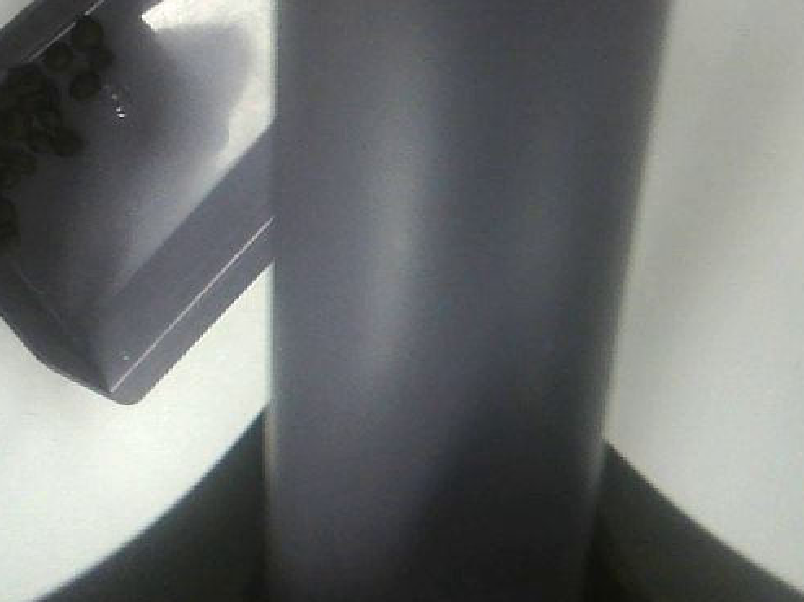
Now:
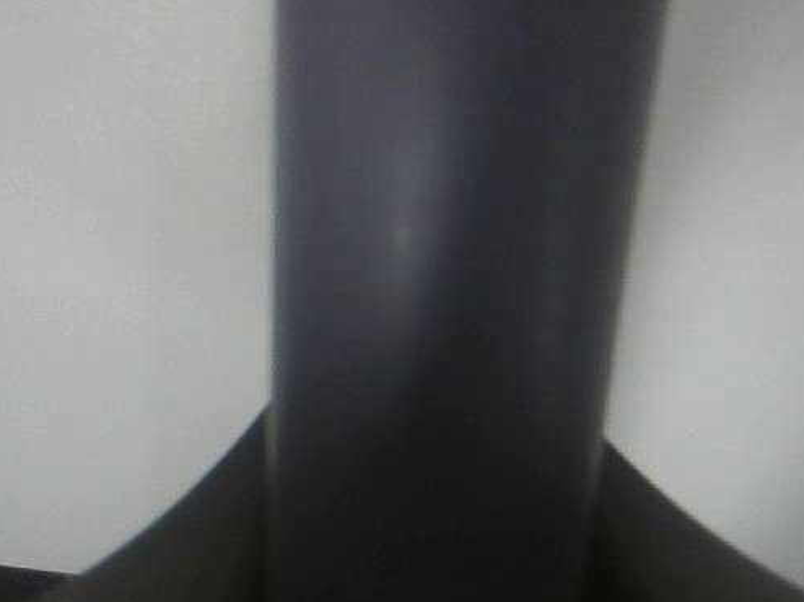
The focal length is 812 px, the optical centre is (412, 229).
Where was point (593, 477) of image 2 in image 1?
on the gripper
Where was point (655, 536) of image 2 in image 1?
on the gripper
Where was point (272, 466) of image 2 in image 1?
on the gripper
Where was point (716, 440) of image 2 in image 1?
out of view
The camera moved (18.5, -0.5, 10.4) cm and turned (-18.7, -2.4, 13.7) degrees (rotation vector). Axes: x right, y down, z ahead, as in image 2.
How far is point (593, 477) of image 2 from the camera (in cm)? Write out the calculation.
Same point in image 1: it moves with the camera, so can't triangulate
Estimated depth: about 8.9 cm
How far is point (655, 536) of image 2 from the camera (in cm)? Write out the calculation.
Same point in image 1: it moves with the camera, so can't triangulate
Estimated depth: about 7.8 cm
